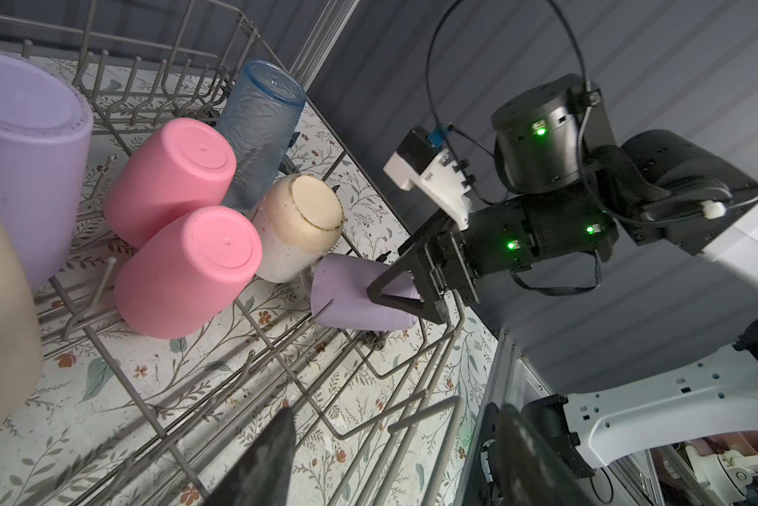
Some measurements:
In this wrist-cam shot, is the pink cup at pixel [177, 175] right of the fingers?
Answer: nope
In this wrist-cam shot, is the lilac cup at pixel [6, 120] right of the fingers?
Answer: nope
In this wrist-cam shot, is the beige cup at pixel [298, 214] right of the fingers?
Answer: nope
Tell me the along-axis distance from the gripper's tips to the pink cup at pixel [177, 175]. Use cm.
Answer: approximately 19.0cm
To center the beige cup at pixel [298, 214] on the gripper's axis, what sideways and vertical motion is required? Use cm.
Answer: 9.2cm left and 4.3cm down
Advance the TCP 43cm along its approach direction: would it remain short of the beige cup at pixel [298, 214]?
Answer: nope
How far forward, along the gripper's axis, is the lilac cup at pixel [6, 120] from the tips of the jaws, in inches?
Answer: approximately 4.3in
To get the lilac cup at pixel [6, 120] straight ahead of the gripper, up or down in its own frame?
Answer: up
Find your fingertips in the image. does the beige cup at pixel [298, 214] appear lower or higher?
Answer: higher
